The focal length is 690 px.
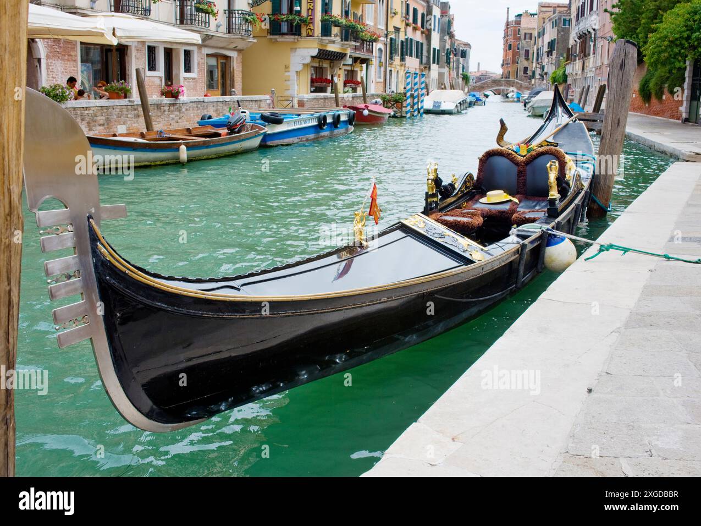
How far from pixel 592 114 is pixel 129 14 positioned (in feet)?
41.6

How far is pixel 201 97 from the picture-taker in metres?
16.3

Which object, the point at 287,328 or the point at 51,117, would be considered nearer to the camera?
the point at 51,117

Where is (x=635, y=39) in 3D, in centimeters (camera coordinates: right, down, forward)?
(921, -723, 2231)

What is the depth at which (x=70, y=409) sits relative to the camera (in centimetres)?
360

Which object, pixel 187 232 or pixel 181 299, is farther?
pixel 187 232

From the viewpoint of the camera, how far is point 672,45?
16.9m

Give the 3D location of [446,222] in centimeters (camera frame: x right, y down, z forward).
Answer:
(75, -32, 540)

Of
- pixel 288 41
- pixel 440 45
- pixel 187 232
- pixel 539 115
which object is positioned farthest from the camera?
pixel 440 45

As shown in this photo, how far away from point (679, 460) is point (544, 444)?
1.42 ft

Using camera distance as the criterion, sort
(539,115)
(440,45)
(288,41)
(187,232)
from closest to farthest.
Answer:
(187,232) < (288,41) < (539,115) < (440,45)

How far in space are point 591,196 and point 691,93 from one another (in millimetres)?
14192

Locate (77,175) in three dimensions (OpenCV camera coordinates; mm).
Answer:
(-940, -302, 2370)

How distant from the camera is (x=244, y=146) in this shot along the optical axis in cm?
1467

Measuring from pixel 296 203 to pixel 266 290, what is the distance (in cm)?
616

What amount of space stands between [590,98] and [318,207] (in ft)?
101

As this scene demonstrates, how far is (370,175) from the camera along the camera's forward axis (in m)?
12.2

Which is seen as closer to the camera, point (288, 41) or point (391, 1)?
point (288, 41)

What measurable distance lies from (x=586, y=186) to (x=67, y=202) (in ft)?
19.8

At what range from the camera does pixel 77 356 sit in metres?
4.23

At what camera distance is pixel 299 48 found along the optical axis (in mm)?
23433

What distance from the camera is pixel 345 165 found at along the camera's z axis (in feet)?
44.6
